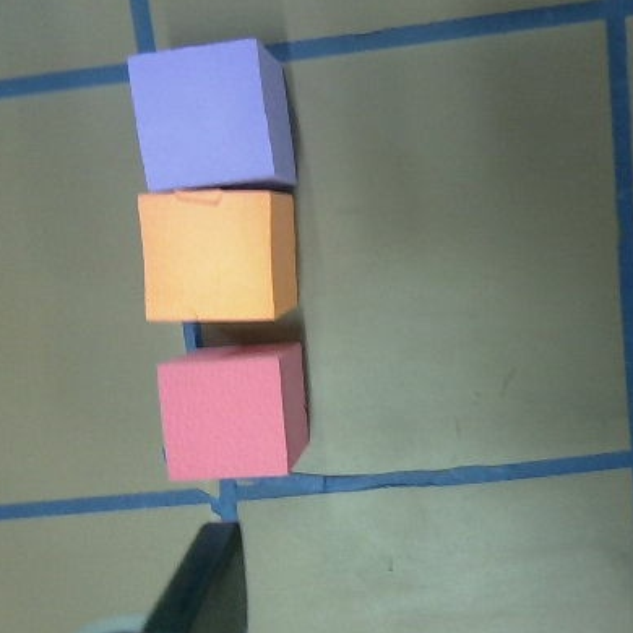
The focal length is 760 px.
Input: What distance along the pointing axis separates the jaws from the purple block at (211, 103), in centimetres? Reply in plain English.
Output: Ignoring sideways offset, the purple block at (211, 103) is ahead of the fingertips along the approach axis by 19.8 cm.
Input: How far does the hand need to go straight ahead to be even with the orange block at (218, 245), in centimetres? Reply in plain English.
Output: Counting only the direction the gripper points, the orange block at (218, 245) is ahead of the jaw tips by 19.9 cm.
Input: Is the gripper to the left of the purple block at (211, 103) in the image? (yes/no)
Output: no
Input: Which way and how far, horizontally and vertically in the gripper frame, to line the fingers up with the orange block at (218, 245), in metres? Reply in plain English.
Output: Aligning the claw with the orange block at (218, 245) in the gripper frame takes 0.107 m left and 0.045 m up.
